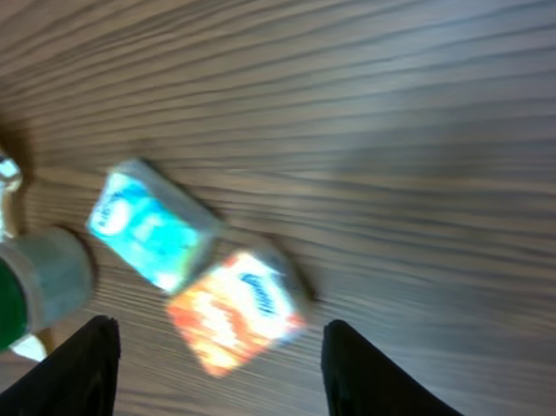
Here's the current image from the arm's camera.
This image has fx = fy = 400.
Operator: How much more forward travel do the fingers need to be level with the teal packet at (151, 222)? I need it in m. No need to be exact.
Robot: 0.13 m
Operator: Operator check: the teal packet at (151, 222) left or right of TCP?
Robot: Left
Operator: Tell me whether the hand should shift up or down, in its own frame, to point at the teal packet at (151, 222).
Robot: Down
